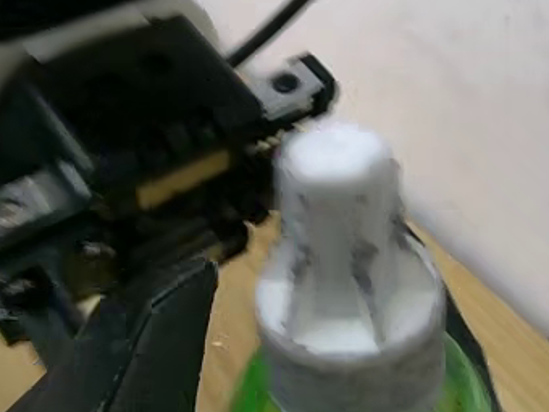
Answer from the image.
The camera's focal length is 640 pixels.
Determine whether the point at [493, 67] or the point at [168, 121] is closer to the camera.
the point at [168, 121]
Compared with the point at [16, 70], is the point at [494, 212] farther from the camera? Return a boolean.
true
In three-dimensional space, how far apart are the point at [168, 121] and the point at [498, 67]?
275mm
